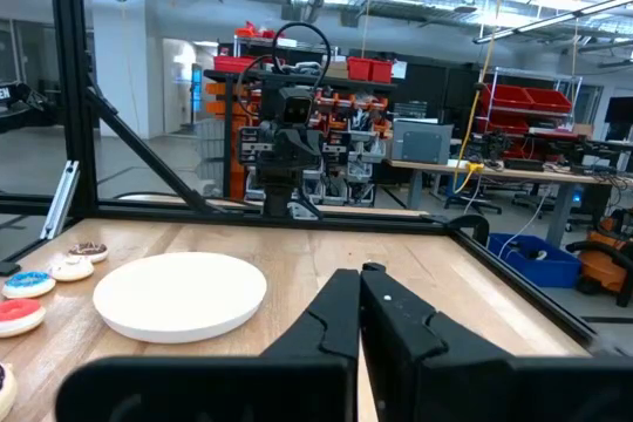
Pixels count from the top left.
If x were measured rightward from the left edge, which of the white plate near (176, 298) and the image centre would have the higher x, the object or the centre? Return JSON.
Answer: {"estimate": "the centre"}
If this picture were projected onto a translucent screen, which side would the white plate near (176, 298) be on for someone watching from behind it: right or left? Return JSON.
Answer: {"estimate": "right"}
